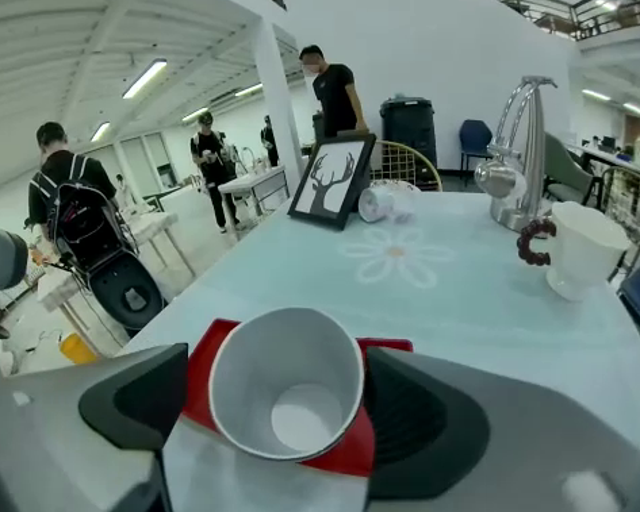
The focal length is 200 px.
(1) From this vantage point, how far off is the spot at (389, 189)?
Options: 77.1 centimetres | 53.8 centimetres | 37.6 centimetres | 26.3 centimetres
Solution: 37.6 centimetres
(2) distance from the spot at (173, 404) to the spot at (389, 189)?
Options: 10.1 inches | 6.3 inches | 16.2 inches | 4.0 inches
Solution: 16.2 inches
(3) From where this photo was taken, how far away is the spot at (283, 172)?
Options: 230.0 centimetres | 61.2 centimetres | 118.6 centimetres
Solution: 230.0 centimetres
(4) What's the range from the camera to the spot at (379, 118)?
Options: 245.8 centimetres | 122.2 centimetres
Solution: 245.8 centimetres
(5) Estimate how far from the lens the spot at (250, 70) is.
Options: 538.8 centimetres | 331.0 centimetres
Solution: 331.0 centimetres
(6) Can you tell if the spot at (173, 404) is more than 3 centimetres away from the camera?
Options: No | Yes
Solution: Yes
